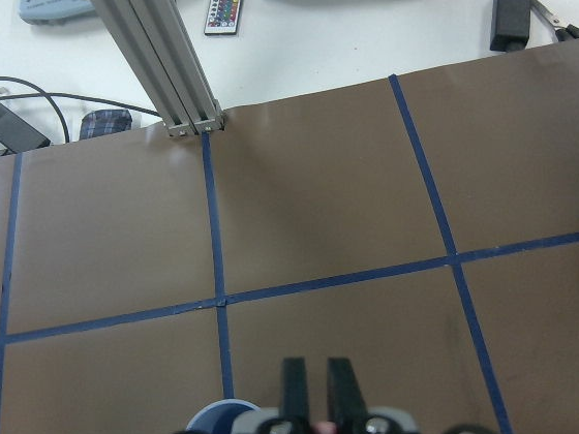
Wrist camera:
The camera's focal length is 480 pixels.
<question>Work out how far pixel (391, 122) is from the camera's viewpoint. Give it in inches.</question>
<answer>22.2 in</answer>
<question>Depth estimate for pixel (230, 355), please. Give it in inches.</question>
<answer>18.8 in</answer>
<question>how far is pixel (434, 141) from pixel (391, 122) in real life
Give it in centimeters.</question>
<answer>5.4 cm</answer>
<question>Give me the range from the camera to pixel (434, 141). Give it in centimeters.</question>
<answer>54.7 cm</answer>
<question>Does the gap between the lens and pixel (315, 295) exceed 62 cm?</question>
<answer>No</answer>
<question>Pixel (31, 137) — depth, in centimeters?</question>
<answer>68.4 cm</answer>
